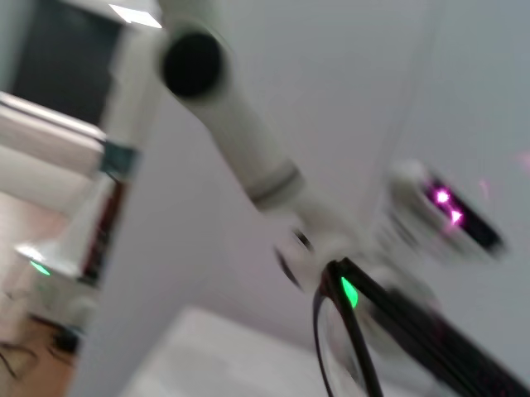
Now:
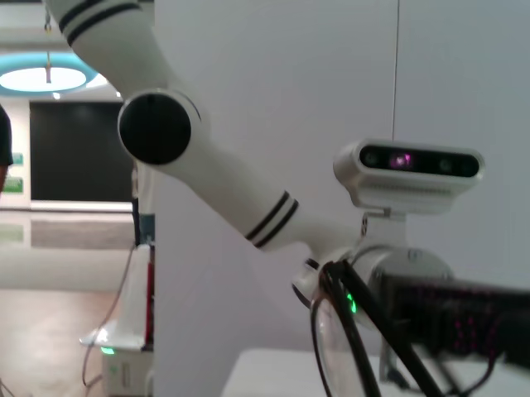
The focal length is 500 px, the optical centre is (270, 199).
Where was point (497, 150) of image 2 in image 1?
[475, 199]
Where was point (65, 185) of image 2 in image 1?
[39, 93]
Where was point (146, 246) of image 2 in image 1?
[109, 178]
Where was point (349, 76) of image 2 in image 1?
[369, 87]
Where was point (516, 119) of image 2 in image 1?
[500, 177]
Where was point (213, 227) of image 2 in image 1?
[196, 184]
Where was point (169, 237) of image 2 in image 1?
[151, 180]
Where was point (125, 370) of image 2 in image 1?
[52, 293]
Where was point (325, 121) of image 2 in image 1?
[333, 121]
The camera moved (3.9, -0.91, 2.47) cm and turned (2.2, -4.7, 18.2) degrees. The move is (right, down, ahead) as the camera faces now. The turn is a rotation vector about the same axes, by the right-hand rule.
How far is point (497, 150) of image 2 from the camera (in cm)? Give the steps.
Same point in image 1: (475, 199)
Lens distortion: small
Without the rotation = (475, 199) rotated by (-2.2, 4.7, -18.2) degrees = (516, 145)
Disparity in x = 516 - 497 = 19 px
Pixels from centre = 516 - 270 = 246 px
Depth = (focal length · move right - pixels from centre · move ahead) / disparity = (500 · 3.9 - 246 · 2.47) / 19 = (1950 - 607.62) / 19 = 1342.38 / 19 = 70.7 cm
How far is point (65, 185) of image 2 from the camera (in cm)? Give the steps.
Same point in image 1: (39, 93)
Lens distortion: small
Without the rotation = (39, 93) rotated by (-2.2, 4.7, -18.2) degrees = (70, 184)
Disparity in x = 70 - 65 = 5 px, too small to triangulate
Depth ≈ 418.7 cm
